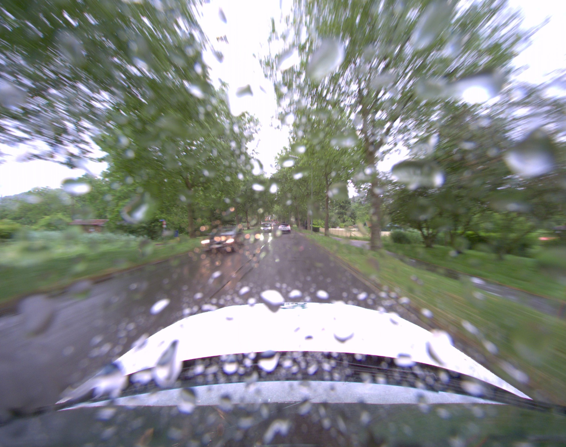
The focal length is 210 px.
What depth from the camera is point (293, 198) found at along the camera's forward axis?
57.4 m

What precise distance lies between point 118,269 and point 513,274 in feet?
58.1

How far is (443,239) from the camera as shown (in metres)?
26.5

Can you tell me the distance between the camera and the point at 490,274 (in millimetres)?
10915

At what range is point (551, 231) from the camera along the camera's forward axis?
11314 millimetres

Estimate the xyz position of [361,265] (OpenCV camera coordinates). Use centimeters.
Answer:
(246, 142, 703)

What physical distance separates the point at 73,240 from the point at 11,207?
1866 inches

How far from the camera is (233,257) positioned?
9958 mm

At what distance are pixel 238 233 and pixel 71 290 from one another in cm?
786

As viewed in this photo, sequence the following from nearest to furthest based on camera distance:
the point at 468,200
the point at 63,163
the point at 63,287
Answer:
1. the point at 63,287
2. the point at 63,163
3. the point at 468,200

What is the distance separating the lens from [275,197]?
49662 mm

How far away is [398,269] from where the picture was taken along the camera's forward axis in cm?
645

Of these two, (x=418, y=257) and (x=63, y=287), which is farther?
(x=418, y=257)

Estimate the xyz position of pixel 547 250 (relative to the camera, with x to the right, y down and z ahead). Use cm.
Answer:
(1970, 212, 1601)

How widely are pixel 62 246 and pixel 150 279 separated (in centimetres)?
2169

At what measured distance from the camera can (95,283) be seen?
19.9 ft

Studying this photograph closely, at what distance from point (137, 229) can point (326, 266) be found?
33781mm

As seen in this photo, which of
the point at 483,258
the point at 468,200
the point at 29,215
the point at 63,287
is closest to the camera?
the point at 63,287

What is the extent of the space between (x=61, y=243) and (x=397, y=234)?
3653cm

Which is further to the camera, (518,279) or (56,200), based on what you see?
(56,200)

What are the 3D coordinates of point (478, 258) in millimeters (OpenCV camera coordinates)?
(13963, 2567, 15406)

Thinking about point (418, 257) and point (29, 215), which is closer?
point (418, 257)

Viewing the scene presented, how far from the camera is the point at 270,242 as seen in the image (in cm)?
1700
